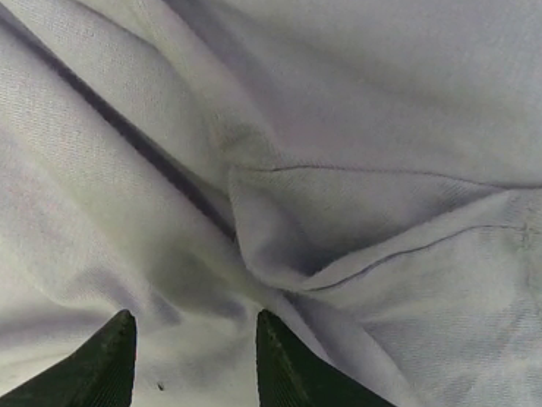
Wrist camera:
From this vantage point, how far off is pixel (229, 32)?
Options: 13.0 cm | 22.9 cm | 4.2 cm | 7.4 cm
13.0 cm
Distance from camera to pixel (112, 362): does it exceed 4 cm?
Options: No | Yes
Yes
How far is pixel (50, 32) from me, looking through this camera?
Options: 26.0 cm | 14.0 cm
14.0 cm
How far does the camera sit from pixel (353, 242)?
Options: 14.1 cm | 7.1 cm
14.1 cm
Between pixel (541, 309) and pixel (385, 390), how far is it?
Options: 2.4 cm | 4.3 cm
4.3 cm
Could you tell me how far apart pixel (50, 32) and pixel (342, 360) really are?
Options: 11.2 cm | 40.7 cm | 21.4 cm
11.2 cm
